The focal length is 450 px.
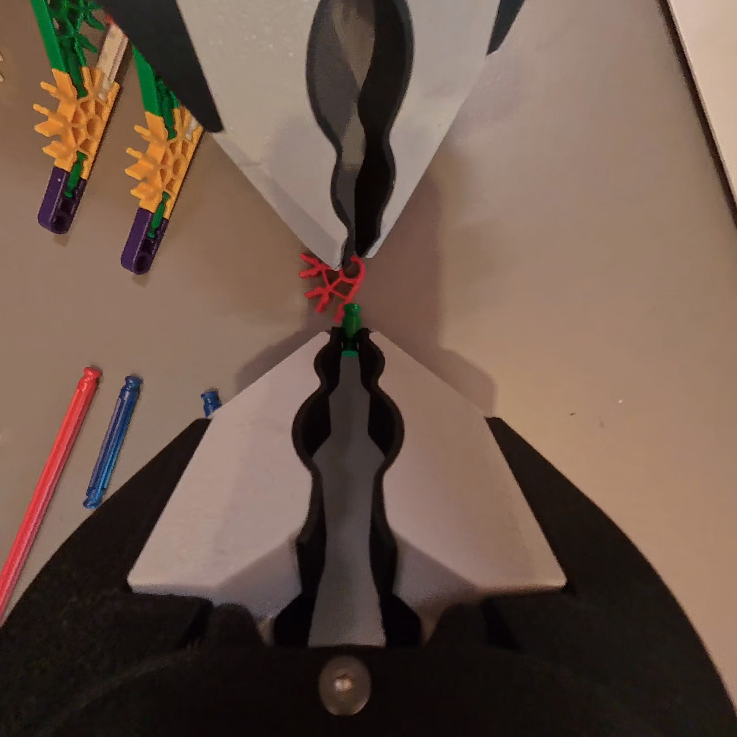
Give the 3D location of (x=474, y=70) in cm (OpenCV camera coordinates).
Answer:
(2.3, -6.5, 10.0)

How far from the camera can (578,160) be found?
0.511ft

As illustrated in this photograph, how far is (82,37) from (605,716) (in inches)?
8.50

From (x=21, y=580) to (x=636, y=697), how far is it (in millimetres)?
226

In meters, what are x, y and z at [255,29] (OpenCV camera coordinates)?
(-0.020, -0.058, 0.076)

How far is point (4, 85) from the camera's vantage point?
0.17 m

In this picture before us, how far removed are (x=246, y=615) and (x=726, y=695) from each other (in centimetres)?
5.9

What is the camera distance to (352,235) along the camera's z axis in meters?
0.14

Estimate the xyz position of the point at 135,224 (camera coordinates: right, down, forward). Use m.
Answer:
(-0.086, -0.053, 0.161)

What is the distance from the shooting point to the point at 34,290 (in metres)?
0.18

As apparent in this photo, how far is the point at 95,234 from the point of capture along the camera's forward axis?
173mm

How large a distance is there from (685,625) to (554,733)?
2.7cm

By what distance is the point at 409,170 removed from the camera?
4.57 inches

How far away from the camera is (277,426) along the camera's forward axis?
0.298 feet

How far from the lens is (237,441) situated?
3.41 inches

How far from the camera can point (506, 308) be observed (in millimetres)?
160

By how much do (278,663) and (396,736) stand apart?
0.048 ft
